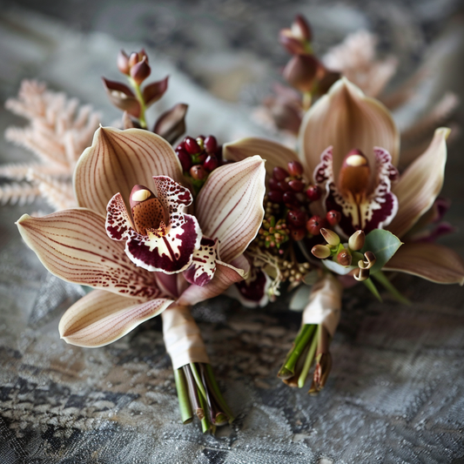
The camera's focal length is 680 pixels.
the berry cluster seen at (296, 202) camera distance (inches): 10
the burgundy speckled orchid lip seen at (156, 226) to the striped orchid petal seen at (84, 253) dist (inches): 1
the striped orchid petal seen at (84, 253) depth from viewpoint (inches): 9
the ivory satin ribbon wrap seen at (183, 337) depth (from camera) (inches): 9
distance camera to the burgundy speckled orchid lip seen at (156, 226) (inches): 9
